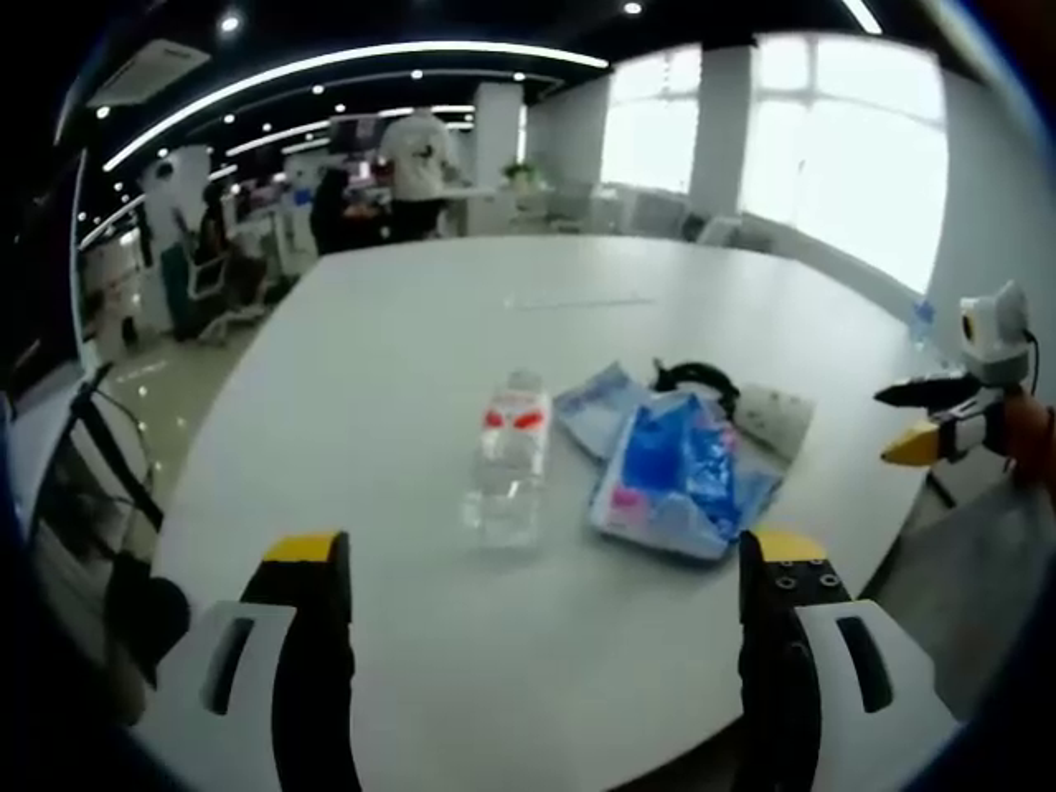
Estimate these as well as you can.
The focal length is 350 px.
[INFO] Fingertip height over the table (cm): 10.5
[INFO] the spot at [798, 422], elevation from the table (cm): 5.2
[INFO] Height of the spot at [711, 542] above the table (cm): 3.2
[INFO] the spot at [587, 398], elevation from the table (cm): 1.7
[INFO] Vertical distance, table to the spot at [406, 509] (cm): 0.0
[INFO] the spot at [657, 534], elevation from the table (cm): 2.7
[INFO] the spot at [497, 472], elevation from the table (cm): 4.1
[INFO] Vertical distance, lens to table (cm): 21.8
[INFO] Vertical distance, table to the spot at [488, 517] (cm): 1.6
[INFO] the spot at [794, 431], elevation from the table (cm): 4.3
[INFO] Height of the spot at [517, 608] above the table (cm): 0.0
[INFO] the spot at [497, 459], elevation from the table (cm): 4.5
